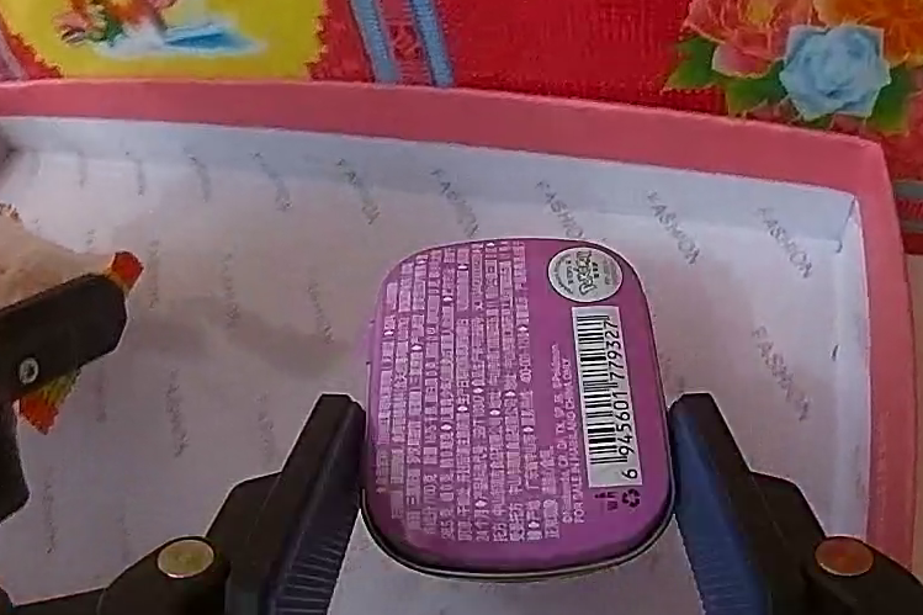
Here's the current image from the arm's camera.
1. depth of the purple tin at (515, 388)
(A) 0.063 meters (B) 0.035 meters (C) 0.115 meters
C
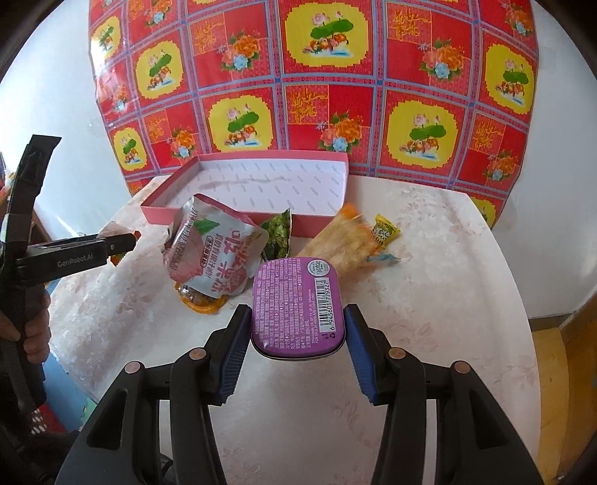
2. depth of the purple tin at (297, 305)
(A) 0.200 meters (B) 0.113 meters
B
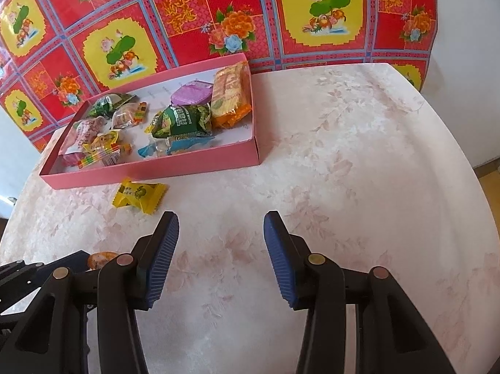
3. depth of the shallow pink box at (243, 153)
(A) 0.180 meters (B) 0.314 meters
A
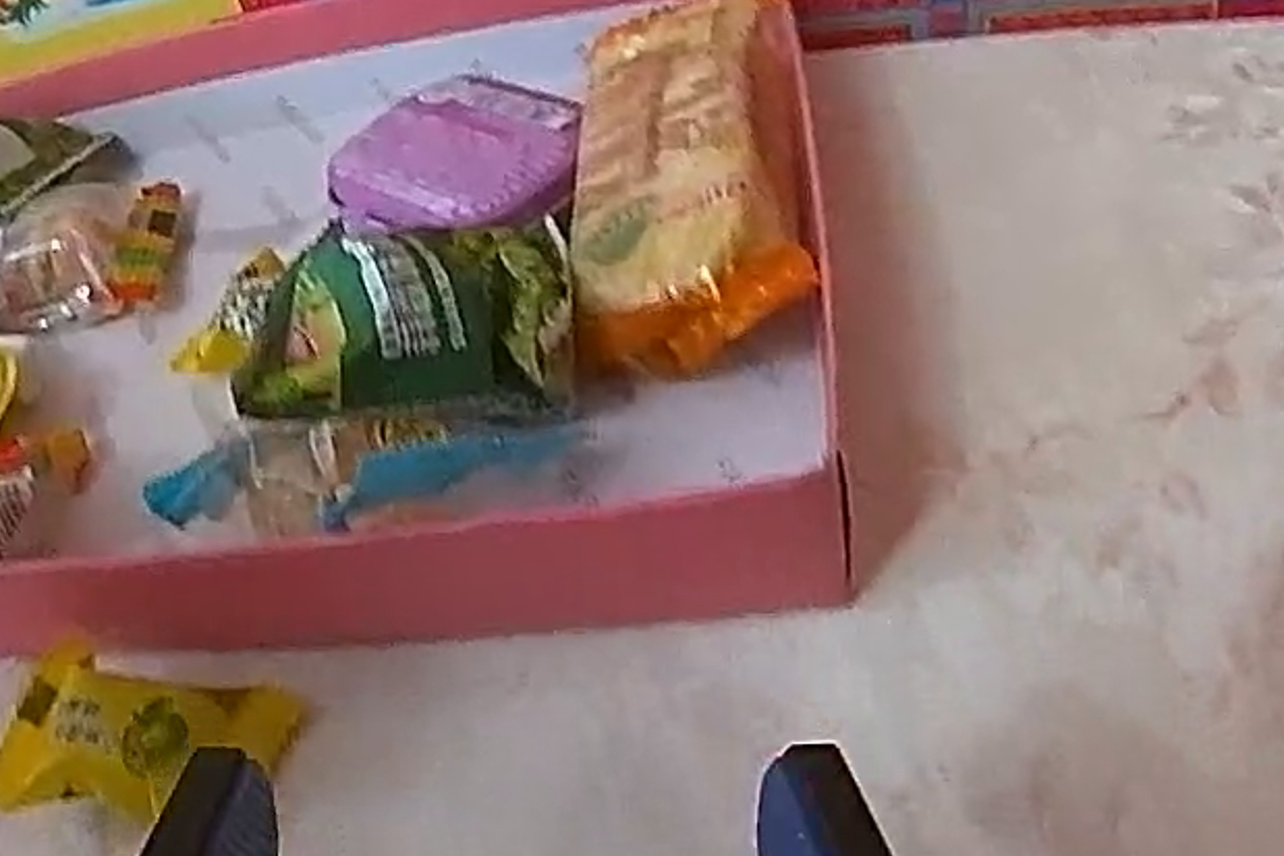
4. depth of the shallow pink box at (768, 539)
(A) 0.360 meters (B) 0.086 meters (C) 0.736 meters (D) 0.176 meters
D
